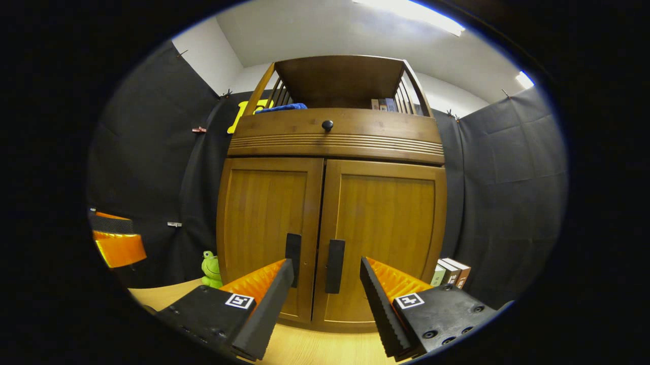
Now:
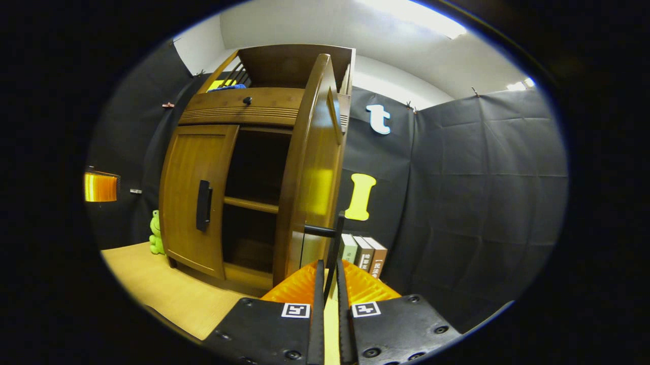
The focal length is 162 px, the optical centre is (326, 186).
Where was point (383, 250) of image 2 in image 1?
[467, 269]
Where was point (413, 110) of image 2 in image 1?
[455, 119]
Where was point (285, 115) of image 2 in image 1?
[383, 146]
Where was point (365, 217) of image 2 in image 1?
hidden
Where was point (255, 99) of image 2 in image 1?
[334, 123]
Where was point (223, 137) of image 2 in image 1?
[305, 174]
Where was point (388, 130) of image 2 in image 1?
hidden
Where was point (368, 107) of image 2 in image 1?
hidden
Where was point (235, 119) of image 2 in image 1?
[315, 150]
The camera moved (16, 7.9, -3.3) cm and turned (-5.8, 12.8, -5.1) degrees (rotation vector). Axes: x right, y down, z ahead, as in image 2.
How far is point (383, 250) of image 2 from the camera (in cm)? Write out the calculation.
In image 1: (467, 269)
Lens distortion: too large to triangulate
Depth by eye ≈ 44.0 cm
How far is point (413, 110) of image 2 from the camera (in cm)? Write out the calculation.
In image 1: (455, 119)
Lens distortion: too large to triangulate
Depth by eye ≈ 111.6 cm
